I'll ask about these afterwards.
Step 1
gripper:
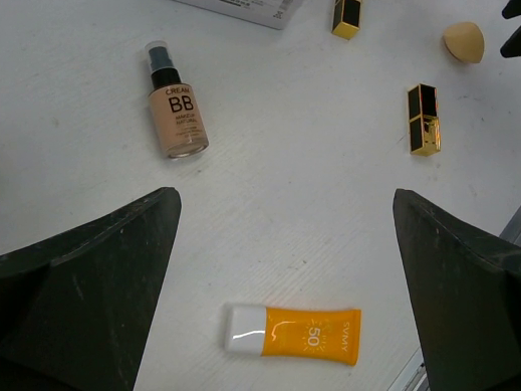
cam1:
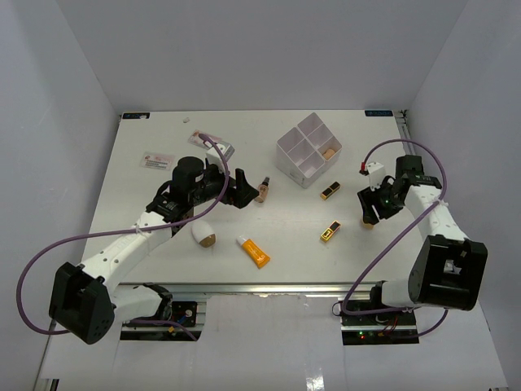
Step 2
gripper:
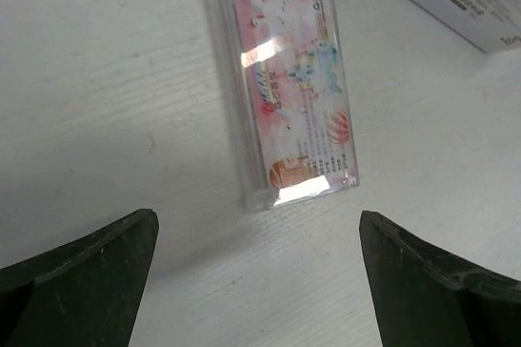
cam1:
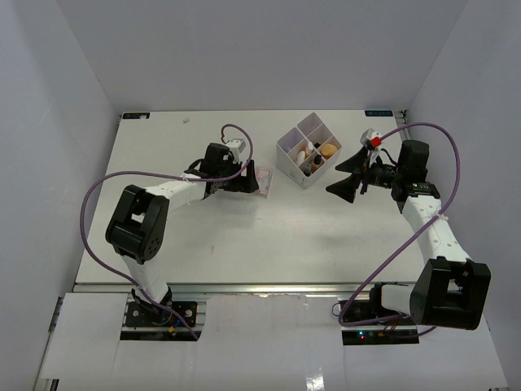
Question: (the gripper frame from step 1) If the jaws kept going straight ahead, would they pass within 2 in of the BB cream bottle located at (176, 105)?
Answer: No

